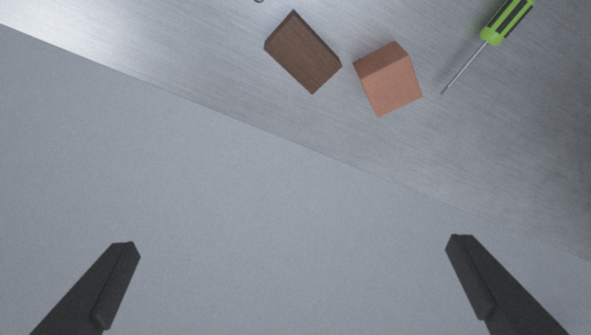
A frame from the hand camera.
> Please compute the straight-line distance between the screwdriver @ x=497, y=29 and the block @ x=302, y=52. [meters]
0.19 meters
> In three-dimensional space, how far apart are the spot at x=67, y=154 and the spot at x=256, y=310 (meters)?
1.61 meters
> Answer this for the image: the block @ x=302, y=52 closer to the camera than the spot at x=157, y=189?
yes
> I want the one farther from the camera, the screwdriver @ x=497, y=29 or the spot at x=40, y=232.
the spot at x=40, y=232
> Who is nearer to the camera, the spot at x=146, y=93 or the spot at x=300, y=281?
the spot at x=146, y=93
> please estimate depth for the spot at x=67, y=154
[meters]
1.46 meters
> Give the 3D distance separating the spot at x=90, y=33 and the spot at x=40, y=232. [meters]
1.96 meters
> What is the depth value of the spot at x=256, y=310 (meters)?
2.33 meters
